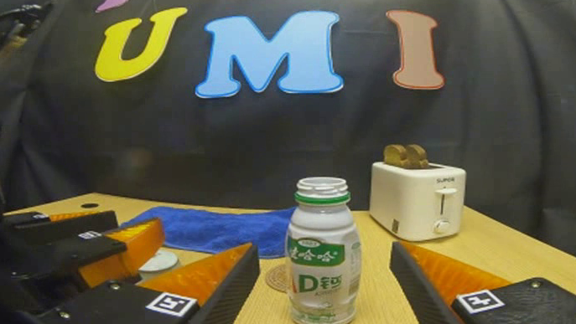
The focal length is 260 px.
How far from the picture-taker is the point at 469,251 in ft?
1.066

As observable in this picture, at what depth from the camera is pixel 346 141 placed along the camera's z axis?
60.4 centimetres

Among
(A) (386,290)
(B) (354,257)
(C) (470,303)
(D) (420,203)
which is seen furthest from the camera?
(D) (420,203)

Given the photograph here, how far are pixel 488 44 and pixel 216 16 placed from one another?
2.772 ft

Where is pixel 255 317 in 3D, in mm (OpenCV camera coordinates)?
(-39, 189, 219)

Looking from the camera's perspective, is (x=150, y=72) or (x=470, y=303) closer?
(x=470, y=303)

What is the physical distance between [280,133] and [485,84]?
0.622m

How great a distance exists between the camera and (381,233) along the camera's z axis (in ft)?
1.507

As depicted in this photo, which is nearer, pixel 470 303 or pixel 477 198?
pixel 470 303

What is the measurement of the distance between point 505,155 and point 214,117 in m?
0.853

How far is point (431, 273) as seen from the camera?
0.095 metres

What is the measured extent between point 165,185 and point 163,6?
72.9 centimetres

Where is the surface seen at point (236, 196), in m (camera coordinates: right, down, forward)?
(-0.135, 0.101, 0.653)

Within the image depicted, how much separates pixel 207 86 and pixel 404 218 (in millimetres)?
578

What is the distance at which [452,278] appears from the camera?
0.085m

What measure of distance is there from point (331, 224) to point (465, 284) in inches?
4.42

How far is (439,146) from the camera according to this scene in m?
0.578

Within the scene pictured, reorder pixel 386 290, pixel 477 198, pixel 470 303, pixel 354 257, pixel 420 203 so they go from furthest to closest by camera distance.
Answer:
pixel 477 198 > pixel 420 203 > pixel 386 290 > pixel 354 257 > pixel 470 303

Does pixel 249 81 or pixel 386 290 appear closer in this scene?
pixel 386 290

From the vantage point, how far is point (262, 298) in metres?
0.259

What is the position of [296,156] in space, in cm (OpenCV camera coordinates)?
(2.0, -1.6, 62.2)

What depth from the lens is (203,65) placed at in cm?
62.4

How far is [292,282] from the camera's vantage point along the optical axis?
197 millimetres
